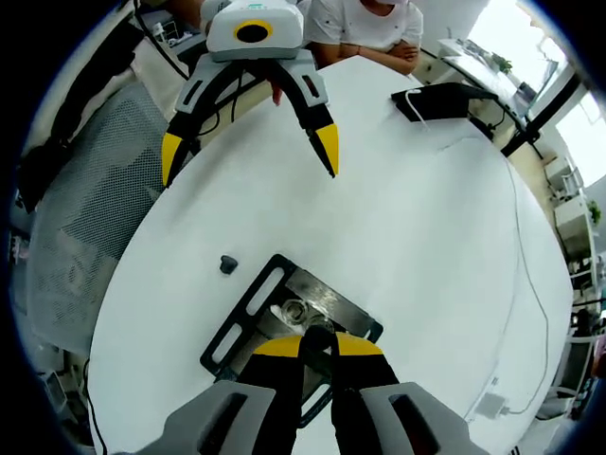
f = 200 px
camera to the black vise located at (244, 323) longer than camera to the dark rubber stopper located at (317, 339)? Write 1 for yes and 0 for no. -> 1
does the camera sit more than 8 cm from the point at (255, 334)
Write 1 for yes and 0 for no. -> 1
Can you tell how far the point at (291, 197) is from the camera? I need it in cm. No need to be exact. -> approximately 22 cm
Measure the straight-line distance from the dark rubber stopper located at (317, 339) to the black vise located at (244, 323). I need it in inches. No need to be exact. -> approximately 4 in
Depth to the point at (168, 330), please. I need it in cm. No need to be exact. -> approximately 17 cm
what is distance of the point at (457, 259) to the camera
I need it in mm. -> approximately 217 mm
